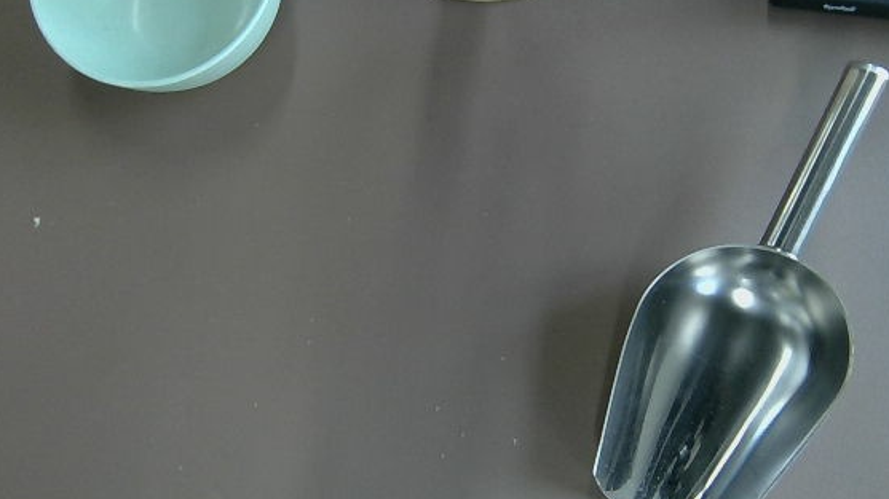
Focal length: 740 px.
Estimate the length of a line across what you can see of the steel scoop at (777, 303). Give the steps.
Physical span ≈ 7.9 cm
Edges: (694, 253), (851, 349)
Span in pixels = √((851 - 694)² + (349 - 253)²) = 184 px
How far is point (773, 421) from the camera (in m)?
0.344
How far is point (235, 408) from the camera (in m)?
0.400
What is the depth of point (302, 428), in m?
0.395
